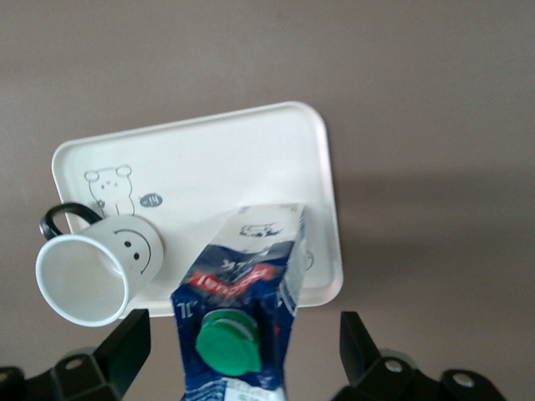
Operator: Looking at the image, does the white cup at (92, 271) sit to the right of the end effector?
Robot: nope
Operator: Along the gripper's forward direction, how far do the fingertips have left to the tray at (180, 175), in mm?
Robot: around 202 mm
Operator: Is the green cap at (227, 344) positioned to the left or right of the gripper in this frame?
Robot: left
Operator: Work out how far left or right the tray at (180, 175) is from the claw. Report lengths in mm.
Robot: left: 85 mm
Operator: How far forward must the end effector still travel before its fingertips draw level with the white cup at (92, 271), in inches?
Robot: around 7.4 in
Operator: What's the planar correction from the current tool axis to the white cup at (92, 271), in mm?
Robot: left: 183 mm, then down: 39 mm
